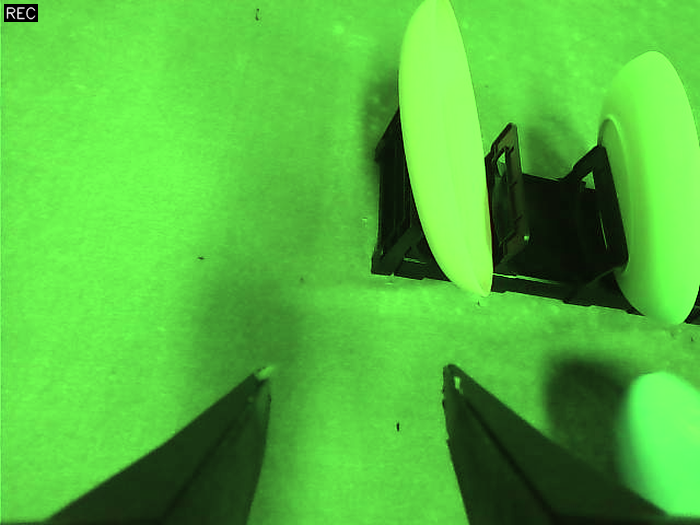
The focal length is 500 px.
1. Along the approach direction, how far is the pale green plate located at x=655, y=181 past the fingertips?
7.5 inches
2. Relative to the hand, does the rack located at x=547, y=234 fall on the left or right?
right
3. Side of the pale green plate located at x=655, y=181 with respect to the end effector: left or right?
right
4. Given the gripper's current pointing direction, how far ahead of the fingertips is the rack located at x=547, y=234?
12.1 inches
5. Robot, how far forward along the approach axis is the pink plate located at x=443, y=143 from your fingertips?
5.9 inches
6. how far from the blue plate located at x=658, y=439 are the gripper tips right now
12.1 inches
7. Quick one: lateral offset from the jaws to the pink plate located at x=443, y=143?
1.6 inches to the right
